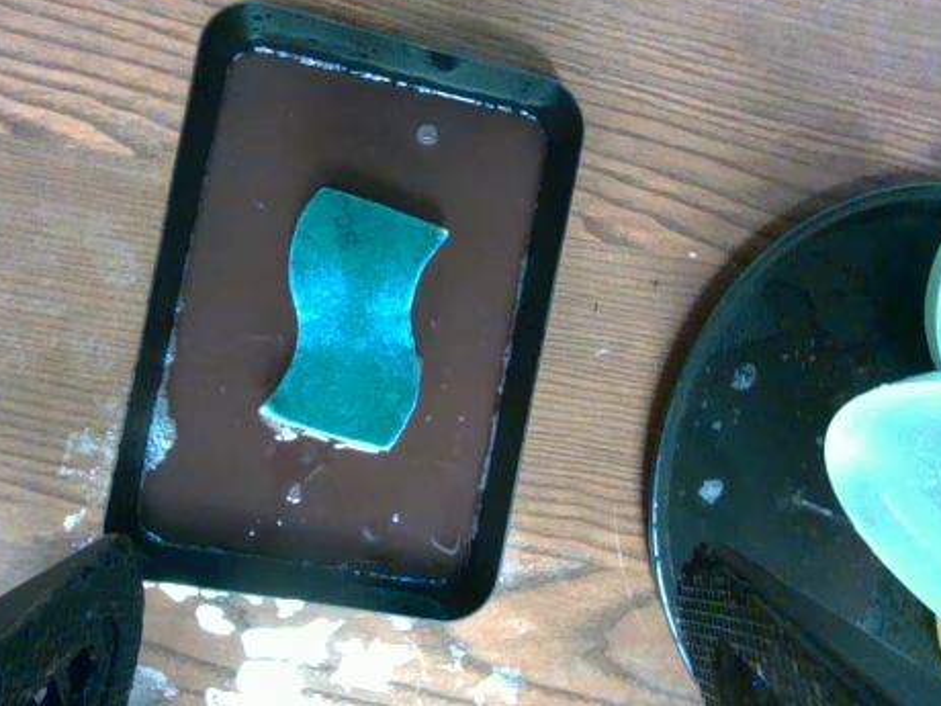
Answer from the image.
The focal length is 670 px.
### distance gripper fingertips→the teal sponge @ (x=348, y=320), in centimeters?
25 centimeters

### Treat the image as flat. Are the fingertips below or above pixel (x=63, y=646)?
above

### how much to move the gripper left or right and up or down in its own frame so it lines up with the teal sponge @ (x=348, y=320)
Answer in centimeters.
left by 3 centimeters / down by 7 centimeters

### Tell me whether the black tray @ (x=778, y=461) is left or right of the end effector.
right

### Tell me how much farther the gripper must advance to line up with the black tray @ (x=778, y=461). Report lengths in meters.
0.24 meters

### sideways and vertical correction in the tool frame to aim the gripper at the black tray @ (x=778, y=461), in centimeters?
right by 21 centimeters / down by 16 centimeters

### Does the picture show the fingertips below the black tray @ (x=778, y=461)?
yes

